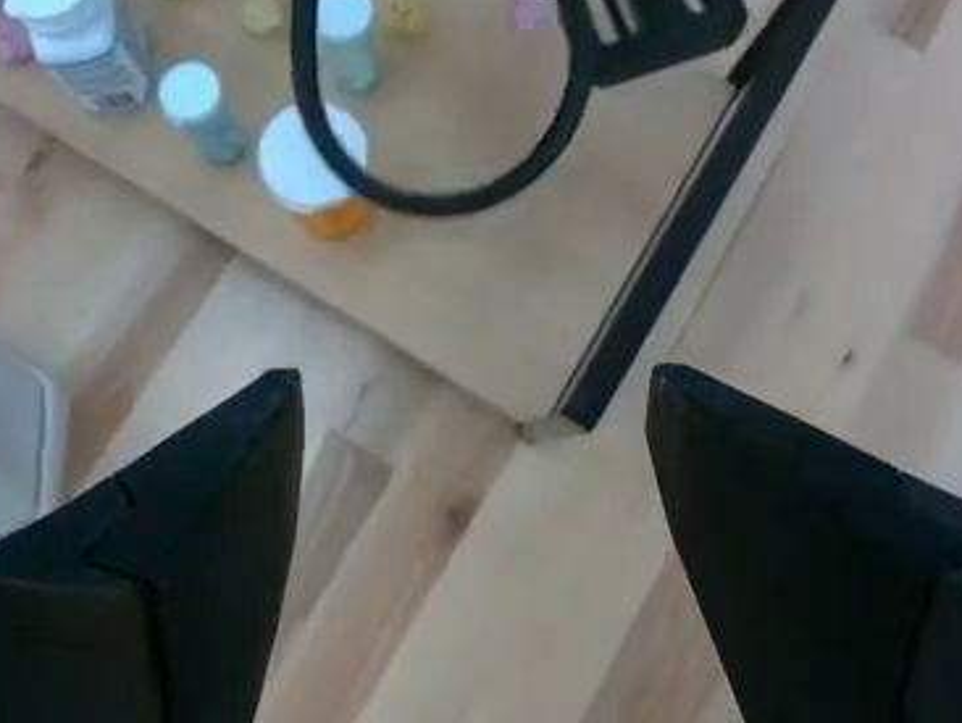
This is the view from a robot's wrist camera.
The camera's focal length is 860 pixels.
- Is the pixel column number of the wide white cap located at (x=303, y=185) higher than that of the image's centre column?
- No.
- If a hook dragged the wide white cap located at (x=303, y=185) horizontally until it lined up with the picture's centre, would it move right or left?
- Right.
